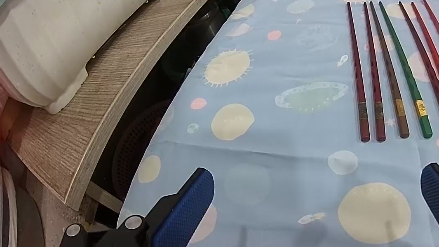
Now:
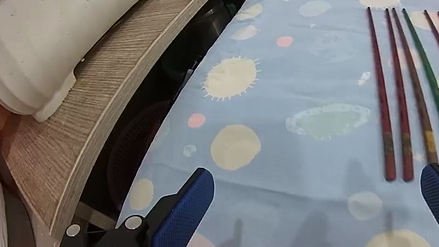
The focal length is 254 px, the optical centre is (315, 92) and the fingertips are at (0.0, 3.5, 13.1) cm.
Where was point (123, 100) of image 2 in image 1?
[134, 87]
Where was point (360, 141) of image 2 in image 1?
[339, 111]
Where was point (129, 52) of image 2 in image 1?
[137, 48]
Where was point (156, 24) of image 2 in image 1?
[160, 23]
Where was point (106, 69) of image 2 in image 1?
[117, 63]
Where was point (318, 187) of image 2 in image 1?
[303, 149]
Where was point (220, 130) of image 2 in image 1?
[219, 109]
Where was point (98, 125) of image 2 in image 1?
[112, 107]
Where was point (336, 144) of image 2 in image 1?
[318, 114]
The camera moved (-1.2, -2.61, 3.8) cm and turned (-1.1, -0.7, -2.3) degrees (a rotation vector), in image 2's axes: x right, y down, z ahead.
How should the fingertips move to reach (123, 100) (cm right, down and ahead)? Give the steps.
In image 1: (134, 87)
Lens distortion: too large to triangulate
Estimated depth: about 19.0 cm
Right of the camera: about -18.2 cm
Down from the camera: about 0.7 cm
From the fingertips = (right, down, depth) - fingertips = (-18.2, 0.7, 19.0) - (0.0, 3.5, 13.1) = (-18.2, -2.8, 5.9) cm
Between the fingers? no
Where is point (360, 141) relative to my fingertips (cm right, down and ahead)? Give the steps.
In image 1: (339, 111)
Lens distortion: small
Corrected for the turn = (339, 111) rotated by (1.1, 0.7, 2.3) degrees = (341, 107)
Parallax in y = 107 - 141 = -34 px
Pixels from centre = 107 - 92 = 15 px
Depth = (focal length * move down - pixels from centre * move ahead) / parallax = (254 * (-2.61) - 15 * 3.8) / (-34) = (-662.94 - 57) / (-34) = -719.94 / (-34) = 21.2 cm
Right of the camera: about 3.9 cm
Down from the camera: about 4.2 cm
From the fingertips = (right, down, depth) - fingertips = (3.9, 4.2, 21.2) - (0.0, 3.5, 13.1) = (3.9, 0.7, 8.1) cm
Between the fingers? no
